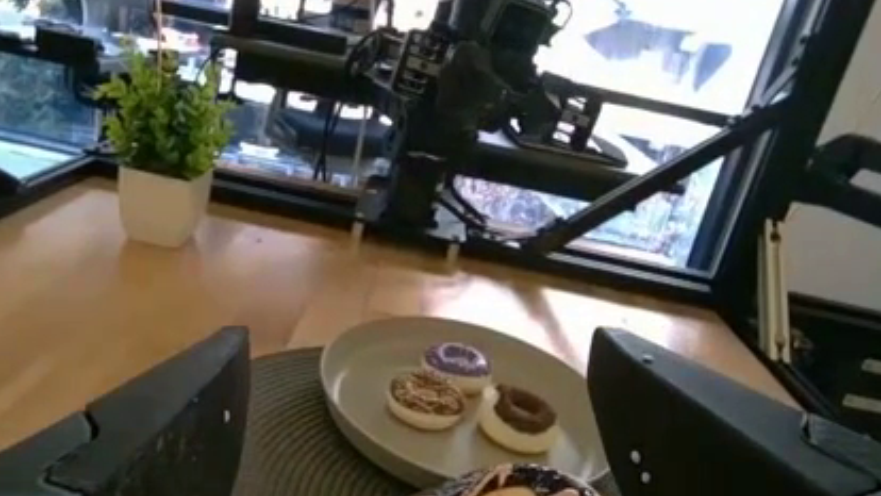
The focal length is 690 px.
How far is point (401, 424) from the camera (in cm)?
43.0
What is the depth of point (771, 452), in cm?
6.8
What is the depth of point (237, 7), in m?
1.161
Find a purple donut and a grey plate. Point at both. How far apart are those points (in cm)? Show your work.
Purple donut: at (454, 358), depth ≈ 49.6 cm
Grey plate: at (379, 350), depth ≈ 50.8 cm
Offset in the image plane ≈ 5.3 cm
Depth offset = 50.8 - 49.6 = 1.2 cm
Total distance = sqrt(offset in the image plane^2 + depth offset^2) = sqrt(5.3^2 + 1.2^2) = 5.4 cm
